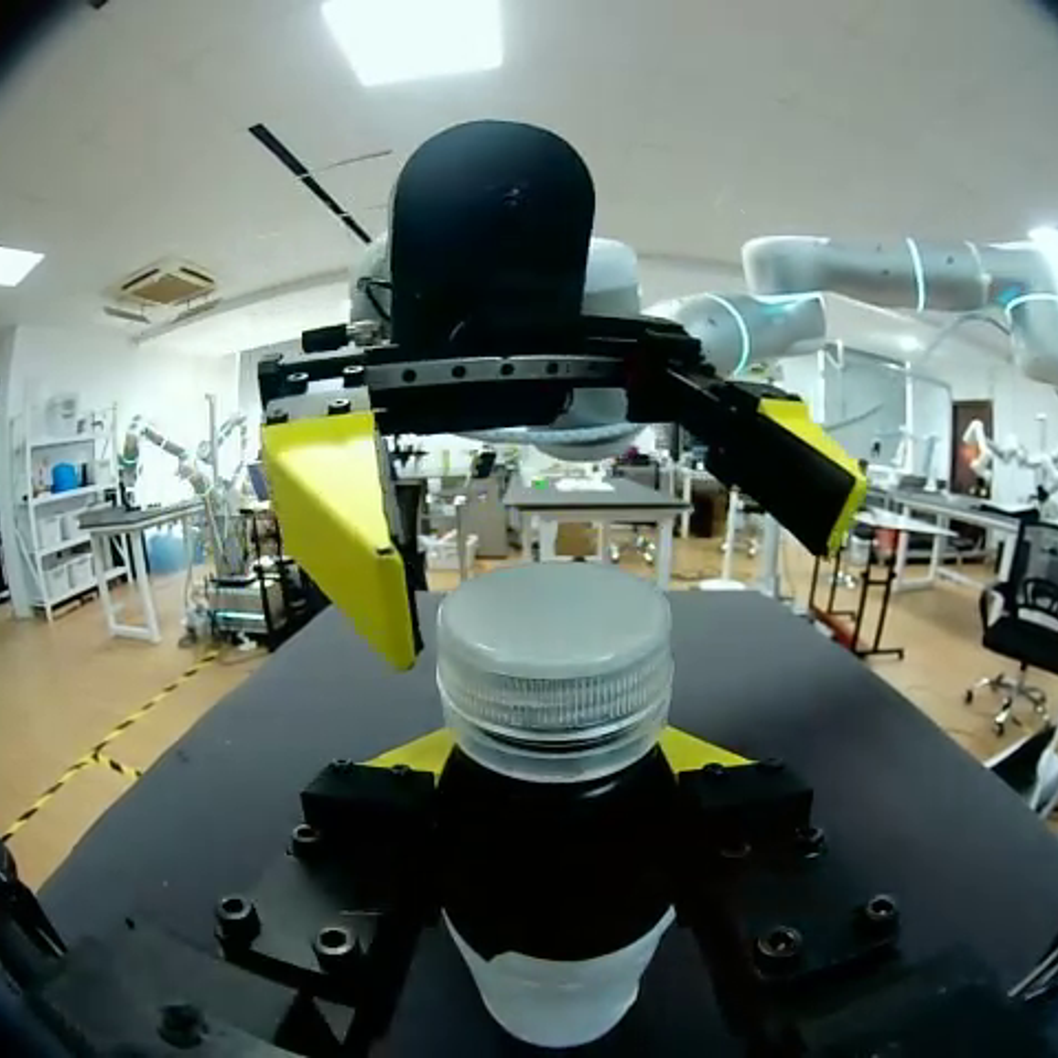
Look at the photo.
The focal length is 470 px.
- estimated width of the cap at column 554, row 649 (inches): 1.7
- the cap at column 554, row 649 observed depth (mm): 74
